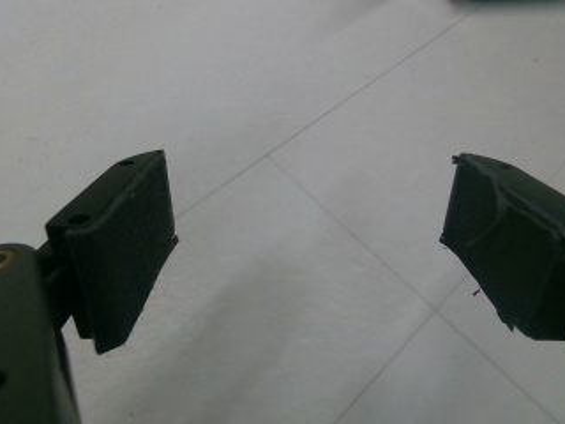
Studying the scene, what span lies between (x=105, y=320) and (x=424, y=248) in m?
0.112

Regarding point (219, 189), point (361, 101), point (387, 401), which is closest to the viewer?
point (387, 401)

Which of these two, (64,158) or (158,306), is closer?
(158,306)

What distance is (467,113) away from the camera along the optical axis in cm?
17.9

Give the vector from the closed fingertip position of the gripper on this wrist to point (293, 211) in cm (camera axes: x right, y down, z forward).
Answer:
(-0.1, 0.4, 4.4)

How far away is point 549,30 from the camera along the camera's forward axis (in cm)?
21.1

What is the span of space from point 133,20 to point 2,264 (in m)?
0.184

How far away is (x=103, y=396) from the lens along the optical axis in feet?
0.385

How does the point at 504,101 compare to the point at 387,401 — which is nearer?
the point at 387,401

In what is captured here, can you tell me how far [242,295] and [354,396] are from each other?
48mm

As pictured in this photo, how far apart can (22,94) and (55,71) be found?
0.064 feet

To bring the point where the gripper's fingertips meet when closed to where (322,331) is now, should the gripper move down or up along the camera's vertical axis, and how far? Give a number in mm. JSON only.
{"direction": "down", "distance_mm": 45}

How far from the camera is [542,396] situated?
120mm

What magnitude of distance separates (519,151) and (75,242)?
17.7 cm

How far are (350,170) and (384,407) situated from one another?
0.294 ft

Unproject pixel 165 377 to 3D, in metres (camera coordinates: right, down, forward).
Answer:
(-0.037, 0.052, 0.121)

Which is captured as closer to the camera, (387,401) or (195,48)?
(387,401)

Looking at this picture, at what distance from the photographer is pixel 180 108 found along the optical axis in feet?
0.585

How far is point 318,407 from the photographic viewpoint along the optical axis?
11.7 cm

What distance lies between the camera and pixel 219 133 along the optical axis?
17.1cm

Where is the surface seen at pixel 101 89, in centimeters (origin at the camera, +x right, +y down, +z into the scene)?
(-8.7, -5.9, 18.4)

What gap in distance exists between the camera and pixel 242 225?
148 millimetres

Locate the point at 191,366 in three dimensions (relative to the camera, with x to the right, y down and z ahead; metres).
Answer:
(-0.029, 0.049, 0.122)

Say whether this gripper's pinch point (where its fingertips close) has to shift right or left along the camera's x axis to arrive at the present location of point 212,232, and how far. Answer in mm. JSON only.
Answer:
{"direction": "left", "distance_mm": 32}

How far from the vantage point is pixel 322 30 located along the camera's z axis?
0.207m

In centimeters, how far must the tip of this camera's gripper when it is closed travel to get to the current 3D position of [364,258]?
4.8

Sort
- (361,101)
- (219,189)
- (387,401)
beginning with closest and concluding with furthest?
(387,401) < (219,189) < (361,101)
